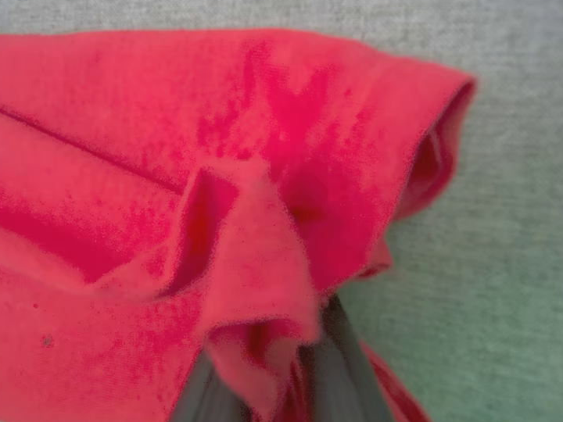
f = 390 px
[request] If I'm looking through this camera, how far away is the point at (562, 337) (centimeters)? Leave out the unit.
[reply] 7.9
[request] Camera-to-point at (454, 258) range (centimeters)? Leave out the unit.
[reply] 8.5
[request] From this vantage point, how far off is the point at (476, 20) (centimeters)? Leave out the unit.
[reply] 8.0
[request] Measure the point at (562, 337) to the point at (283, 8), straight line. [centimeters] Leave out the unit.
[reply] 9.5
[request] Is the point at (283, 8) at less than 20cm from the camera? (yes/no)
[reply] Yes.
